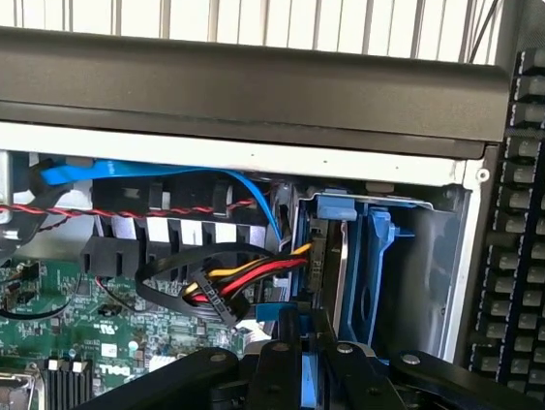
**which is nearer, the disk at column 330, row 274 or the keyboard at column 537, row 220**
The disk, by the look of it.

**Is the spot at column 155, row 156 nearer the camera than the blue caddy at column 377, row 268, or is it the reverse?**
The spot at column 155, row 156, it seems.

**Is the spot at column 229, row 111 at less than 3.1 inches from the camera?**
no

